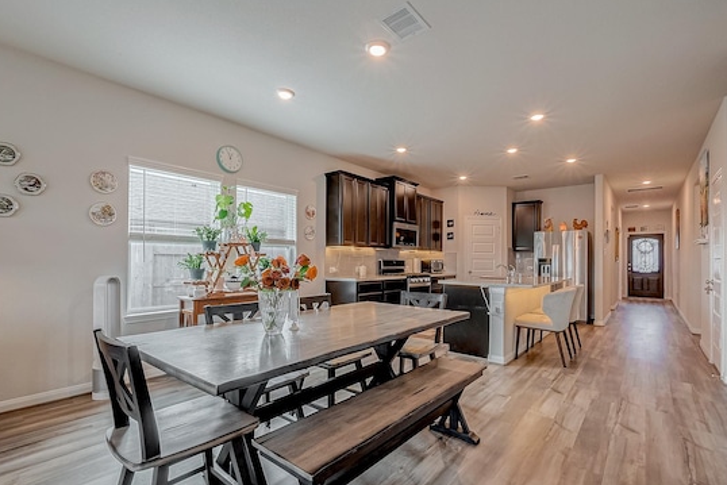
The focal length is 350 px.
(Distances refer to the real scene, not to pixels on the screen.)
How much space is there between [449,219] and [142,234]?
19.4 ft

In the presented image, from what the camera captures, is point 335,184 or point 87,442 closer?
point 87,442

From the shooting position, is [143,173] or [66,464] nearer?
[66,464]

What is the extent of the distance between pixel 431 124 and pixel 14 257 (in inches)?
163

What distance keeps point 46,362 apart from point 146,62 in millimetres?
2623

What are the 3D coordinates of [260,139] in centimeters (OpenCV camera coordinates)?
(-131, -130, 452)

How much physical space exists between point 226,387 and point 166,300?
2.88 metres

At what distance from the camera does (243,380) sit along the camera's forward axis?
1311 mm

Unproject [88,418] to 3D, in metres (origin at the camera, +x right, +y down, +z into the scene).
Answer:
(-2.09, 1.34, 2.62)

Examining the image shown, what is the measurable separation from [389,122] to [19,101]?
3.33 meters

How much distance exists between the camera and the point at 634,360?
4.10 meters

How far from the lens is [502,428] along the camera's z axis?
2401mm

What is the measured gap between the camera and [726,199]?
3.30 metres

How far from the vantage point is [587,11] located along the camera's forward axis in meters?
2.24

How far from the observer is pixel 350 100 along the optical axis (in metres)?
3.60

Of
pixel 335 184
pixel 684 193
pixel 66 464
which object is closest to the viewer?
pixel 66 464

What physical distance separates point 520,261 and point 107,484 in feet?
26.5

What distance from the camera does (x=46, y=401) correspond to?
9.40 ft

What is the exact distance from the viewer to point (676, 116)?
149 inches

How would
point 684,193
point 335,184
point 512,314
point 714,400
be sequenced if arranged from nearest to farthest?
point 714,400
point 512,314
point 335,184
point 684,193

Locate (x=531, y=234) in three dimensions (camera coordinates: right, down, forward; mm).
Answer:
(3740, -164, 7631)

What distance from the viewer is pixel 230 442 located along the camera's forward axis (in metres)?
1.62

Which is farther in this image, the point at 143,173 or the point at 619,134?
the point at 619,134
